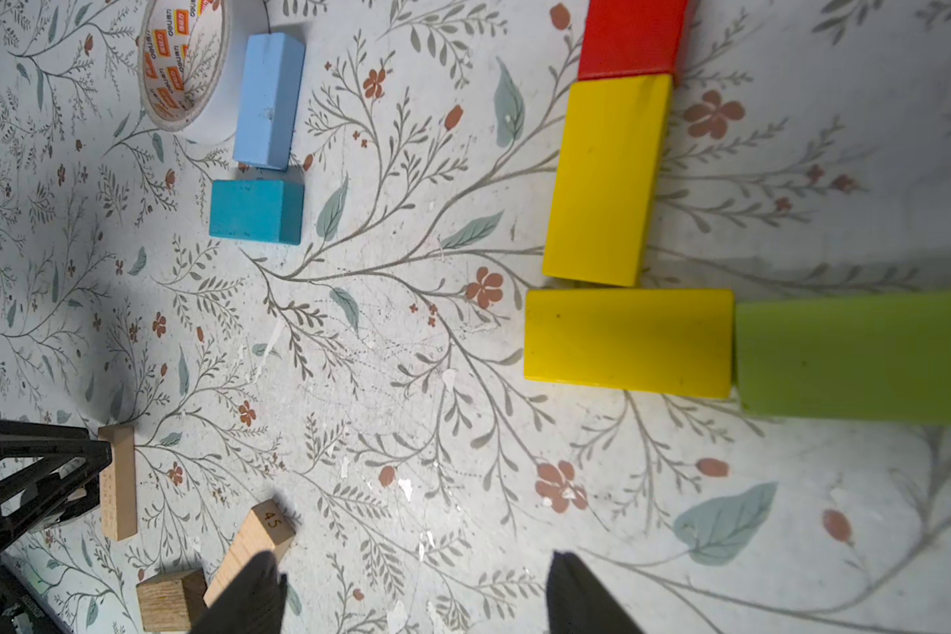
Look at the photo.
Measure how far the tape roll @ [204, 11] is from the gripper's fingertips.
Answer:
Something like 328 millimeters.
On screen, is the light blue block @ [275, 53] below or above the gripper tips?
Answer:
In the image, the light blue block @ [275, 53] is above the gripper tips.
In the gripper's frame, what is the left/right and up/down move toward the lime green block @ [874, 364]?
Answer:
Go 116 millimeters right and 28 millimeters up.
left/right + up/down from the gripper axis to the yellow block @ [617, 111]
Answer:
You'd move 62 millimeters right and 80 millimeters up.
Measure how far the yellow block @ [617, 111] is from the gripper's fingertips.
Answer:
Something like 138 millimeters.
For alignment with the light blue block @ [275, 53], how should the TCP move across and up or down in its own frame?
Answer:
It's 74 millimeters left and 100 millimeters up.
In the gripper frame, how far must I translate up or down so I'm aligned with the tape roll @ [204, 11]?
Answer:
It's 125 millimeters up.
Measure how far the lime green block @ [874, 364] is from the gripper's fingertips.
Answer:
Something like 125 millimeters.
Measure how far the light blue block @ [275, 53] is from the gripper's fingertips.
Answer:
Something like 232 millimeters.
